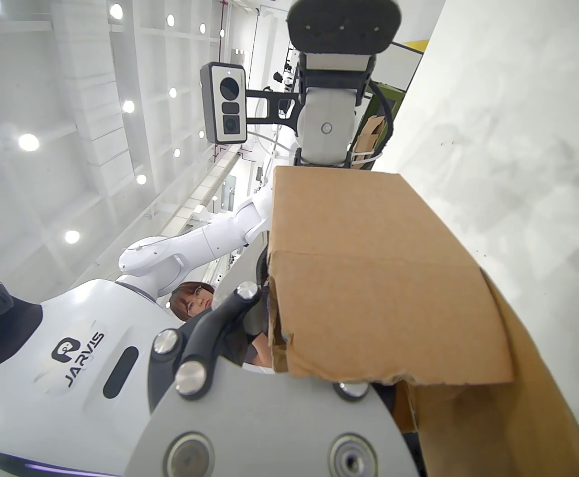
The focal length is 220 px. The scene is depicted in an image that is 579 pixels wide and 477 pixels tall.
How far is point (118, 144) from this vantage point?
425.5 cm

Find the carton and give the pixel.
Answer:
(362, 280)

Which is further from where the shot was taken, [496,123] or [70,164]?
[70,164]

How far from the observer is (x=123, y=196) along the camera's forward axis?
455.1 cm

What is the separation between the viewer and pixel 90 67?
11.073ft

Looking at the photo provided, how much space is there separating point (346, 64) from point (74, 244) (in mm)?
5429

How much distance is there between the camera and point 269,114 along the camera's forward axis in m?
0.239

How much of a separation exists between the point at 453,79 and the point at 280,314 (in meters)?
0.424

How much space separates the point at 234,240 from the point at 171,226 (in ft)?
19.189

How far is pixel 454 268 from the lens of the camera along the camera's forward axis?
7.3 cm

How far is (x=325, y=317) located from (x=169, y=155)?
650.3 cm

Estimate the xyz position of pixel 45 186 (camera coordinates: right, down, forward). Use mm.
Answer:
(-3853, -614, 3247)

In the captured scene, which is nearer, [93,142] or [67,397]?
[67,397]

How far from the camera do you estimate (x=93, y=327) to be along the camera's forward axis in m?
0.296

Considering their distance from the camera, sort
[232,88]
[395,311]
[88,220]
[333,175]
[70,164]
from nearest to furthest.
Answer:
[395,311] → [333,175] → [232,88] → [70,164] → [88,220]

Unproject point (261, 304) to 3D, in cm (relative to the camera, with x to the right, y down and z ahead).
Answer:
(-0.8, 3.0, 8.1)

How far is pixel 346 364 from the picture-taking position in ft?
0.182

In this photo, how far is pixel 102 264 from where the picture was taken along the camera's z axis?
422.9 cm
